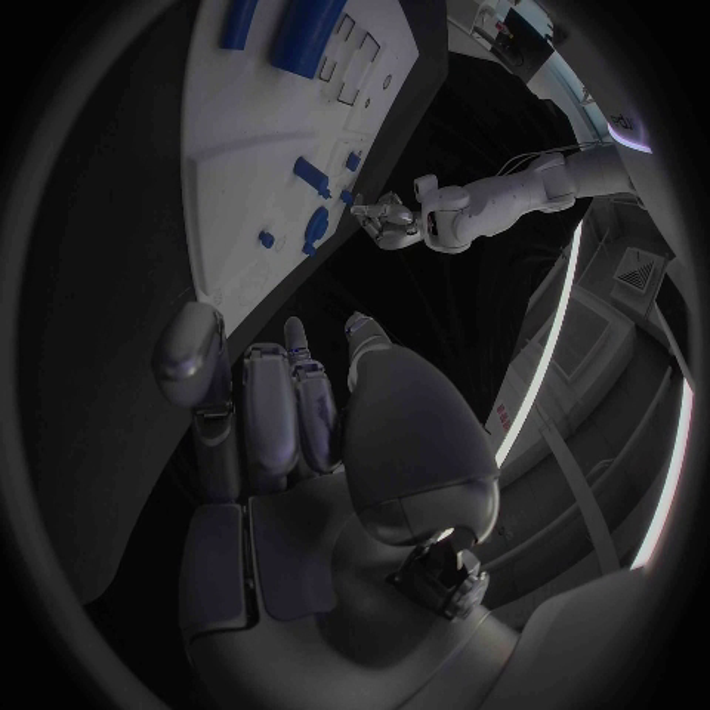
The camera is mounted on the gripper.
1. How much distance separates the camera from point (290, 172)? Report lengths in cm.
Looks like 16.2 centimetres.
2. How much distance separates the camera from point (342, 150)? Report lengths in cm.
Close to 22.6 centimetres.
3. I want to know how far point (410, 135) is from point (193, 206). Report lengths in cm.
Around 73.3 centimetres, point to point.
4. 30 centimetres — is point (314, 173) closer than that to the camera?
Yep
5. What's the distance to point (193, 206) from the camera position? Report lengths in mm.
It's 98 millimetres away.
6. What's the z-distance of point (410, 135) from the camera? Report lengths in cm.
Maybe 50.7 centimetres.
